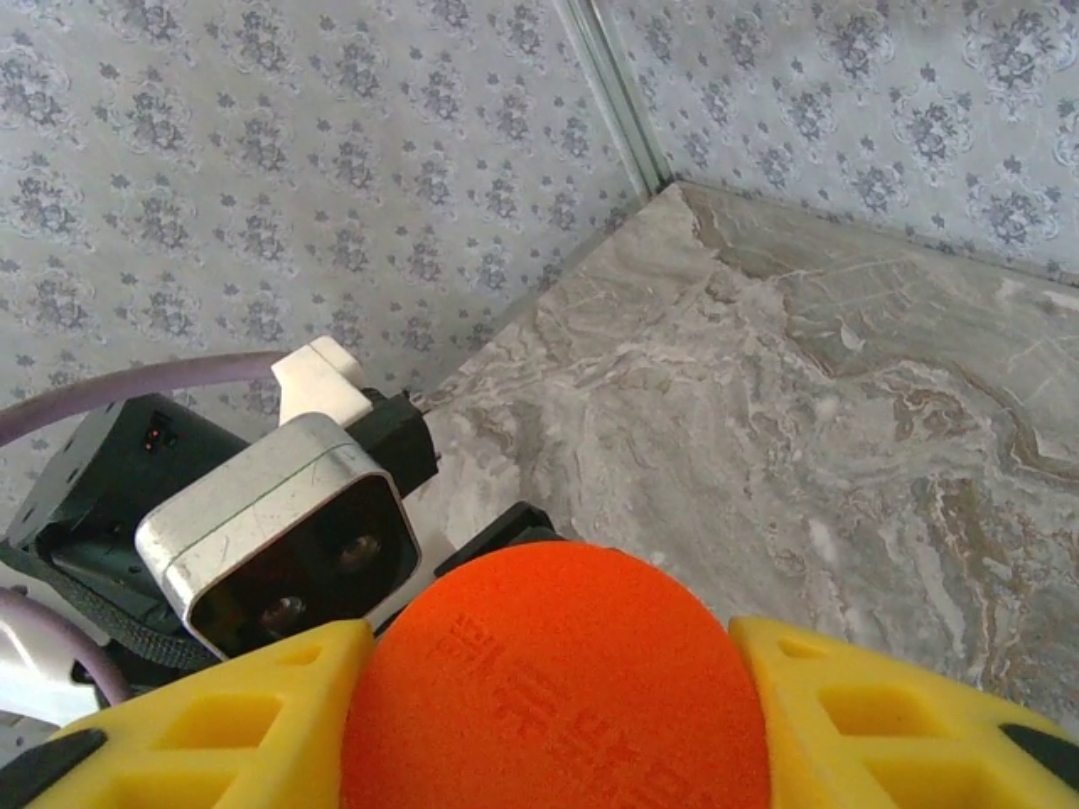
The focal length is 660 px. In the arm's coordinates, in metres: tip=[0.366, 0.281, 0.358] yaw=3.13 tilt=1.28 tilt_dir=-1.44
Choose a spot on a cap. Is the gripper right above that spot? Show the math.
Cap: pixel (557, 675)
Where the gripper would land: (549, 654)
Error right in the image ~ 0.007 m
Error up in the image ~ -0.010 m
Image right, in the arm's axes = (cos(yaw), sin(yaw)) = (cos(3.13), sin(3.13)) = (-1.000, 0.012)
Image up, in the arm's axes = (-sin(yaw), cos(yaw)) = (-0.012, -1.000)
Move = error right * image right + error up * image up = 0.007 * (-1.000, 0.012) + (-0.010) * (-0.012, -1.000) = (-0.007, 0.010) m
Target = tip + move = (0.366, 0.281) + (-0.007, 0.010) = (0.359, 0.291) m
Length of the move = sqrt((-0.007)**2 + 0.010**2) = 0.012 m
Lined up (within 0.02 m)? 0.012 < 0.02, so yes
